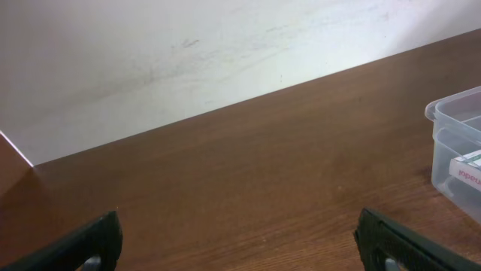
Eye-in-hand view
- how far left-right is the container located at [455, 132] relative to the hand
- 19.3 cm right.
- In the direction the gripper is pointing, how far off is the container located at [455, 132]?
- About 12.7 cm.
